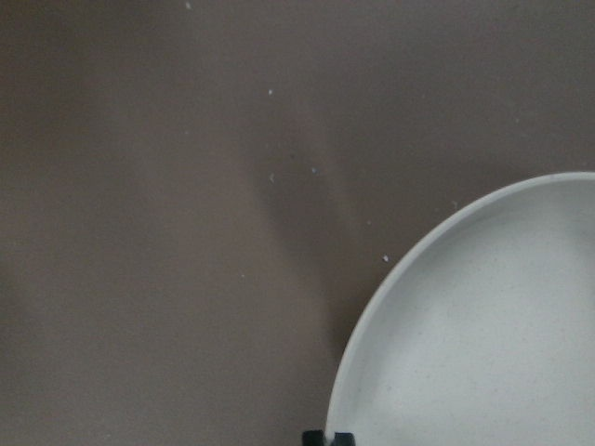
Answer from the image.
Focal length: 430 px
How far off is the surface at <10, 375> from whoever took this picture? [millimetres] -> 169 millimetres
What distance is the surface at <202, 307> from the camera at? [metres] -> 0.176 metres
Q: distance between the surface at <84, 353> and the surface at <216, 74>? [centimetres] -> 12.3 centimetres
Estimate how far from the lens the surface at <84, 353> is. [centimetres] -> 17.2 centimetres
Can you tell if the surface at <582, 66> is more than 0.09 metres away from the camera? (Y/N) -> Y
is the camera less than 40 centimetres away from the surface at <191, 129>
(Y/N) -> Y
